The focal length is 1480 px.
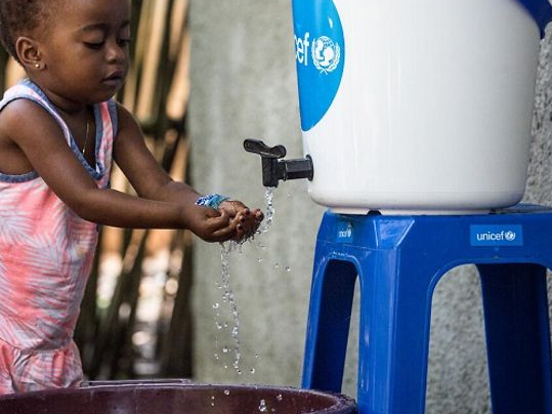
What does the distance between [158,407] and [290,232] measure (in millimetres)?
1648

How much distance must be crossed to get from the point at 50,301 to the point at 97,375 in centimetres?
262

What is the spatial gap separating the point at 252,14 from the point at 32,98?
74.0 inches

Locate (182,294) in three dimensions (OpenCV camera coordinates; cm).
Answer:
(-33, 31, 531)

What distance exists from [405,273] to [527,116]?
0.35m

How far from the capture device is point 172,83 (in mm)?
5341

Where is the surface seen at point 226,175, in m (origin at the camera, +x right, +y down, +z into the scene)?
(-0.16, -0.10, 4.74)

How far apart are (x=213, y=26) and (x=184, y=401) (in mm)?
2318

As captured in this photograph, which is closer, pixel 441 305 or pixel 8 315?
pixel 8 315

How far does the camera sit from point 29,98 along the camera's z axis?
2.69m

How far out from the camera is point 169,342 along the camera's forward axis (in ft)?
17.6

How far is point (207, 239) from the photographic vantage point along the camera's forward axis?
8.08 ft

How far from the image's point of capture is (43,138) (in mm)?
2635

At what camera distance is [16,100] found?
106 inches

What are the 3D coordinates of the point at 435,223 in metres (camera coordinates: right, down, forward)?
(0.26, 0.03, 2.44)

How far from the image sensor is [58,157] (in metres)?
2.63

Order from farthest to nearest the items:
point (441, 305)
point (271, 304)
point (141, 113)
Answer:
point (141, 113)
point (271, 304)
point (441, 305)

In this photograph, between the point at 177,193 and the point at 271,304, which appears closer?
the point at 177,193

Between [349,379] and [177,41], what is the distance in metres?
1.77

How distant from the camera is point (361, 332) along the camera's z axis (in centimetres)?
253

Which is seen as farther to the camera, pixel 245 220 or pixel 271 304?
pixel 271 304

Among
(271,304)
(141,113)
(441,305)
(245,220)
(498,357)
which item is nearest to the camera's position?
(245,220)

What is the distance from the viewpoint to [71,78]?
8.80 ft
